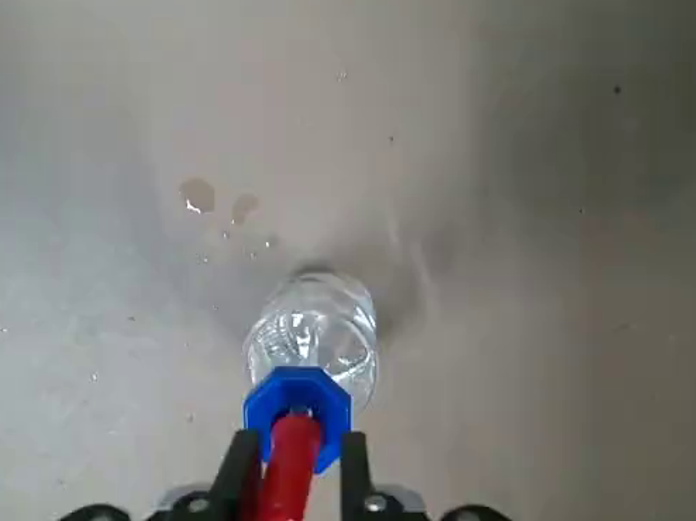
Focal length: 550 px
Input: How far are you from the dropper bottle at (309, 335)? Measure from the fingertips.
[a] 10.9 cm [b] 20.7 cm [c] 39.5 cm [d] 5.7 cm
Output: d
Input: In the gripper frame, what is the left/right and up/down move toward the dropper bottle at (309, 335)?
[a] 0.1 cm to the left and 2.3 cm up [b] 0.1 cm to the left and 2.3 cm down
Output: a
